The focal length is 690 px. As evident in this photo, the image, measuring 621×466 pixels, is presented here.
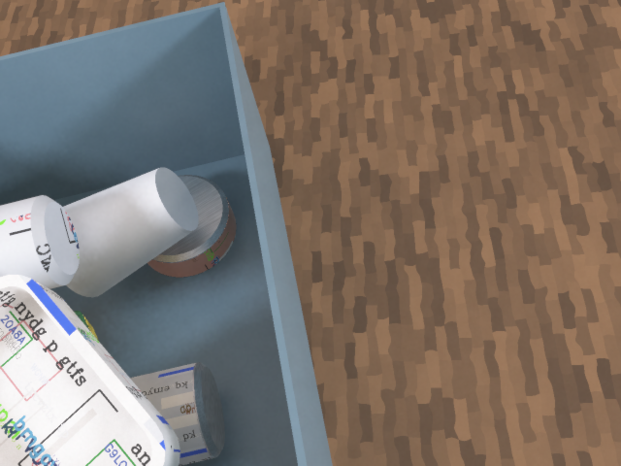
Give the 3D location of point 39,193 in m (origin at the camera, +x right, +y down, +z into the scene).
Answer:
(-0.247, -0.036, 0.625)

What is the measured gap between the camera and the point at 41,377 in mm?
408

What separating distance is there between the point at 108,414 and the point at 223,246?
19.7 centimetres

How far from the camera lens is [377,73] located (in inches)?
26.11

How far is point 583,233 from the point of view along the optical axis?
547mm

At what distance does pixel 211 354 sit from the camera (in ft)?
1.758

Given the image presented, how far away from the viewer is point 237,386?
52.0cm

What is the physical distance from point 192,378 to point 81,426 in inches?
3.30

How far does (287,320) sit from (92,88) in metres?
0.262

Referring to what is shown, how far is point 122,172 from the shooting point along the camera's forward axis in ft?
2.039

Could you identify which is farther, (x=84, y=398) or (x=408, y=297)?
(x=408, y=297)

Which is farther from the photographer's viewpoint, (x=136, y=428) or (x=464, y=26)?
(x=464, y=26)

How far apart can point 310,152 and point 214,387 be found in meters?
0.235

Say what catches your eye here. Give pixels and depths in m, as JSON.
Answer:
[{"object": "cup", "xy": [128, 227], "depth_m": 0.490}]

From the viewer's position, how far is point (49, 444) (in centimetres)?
39.5

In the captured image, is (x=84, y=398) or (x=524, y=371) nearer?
(x=84, y=398)

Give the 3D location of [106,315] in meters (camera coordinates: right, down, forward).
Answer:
(-0.169, 0.068, 0.567)

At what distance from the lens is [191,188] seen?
1.892 feet
